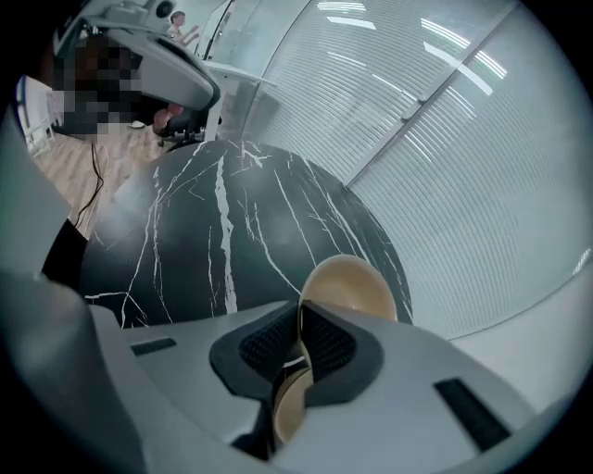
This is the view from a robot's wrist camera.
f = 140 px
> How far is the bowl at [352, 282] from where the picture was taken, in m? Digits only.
0.147
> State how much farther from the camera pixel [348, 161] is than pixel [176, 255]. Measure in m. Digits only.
0.456
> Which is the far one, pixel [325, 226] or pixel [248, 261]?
pixel [325, 226]
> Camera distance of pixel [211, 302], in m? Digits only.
0.147
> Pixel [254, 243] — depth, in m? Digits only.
0.221
